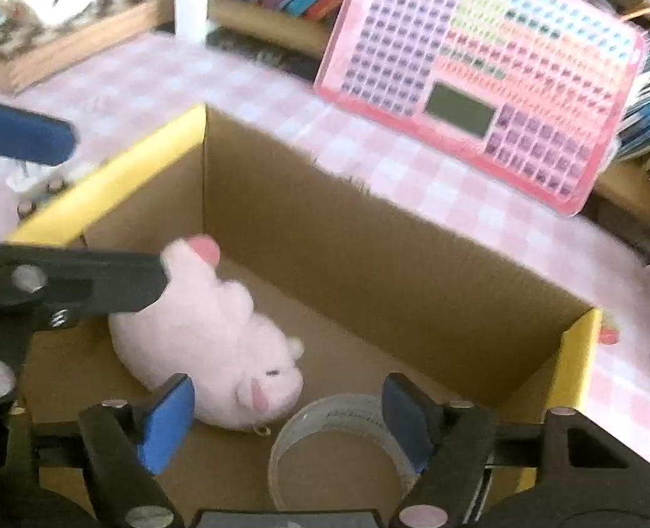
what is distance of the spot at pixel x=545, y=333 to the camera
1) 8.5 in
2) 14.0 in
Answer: 1
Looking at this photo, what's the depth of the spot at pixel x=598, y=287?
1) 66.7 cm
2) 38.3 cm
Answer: 2
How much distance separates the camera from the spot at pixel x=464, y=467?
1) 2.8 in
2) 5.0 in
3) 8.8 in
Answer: 1
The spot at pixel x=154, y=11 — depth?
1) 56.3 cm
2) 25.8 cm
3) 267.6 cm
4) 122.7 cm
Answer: 1
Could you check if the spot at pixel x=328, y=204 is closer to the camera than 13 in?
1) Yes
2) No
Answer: 1
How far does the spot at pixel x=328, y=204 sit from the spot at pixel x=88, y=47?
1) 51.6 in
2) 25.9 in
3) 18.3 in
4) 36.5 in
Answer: 3
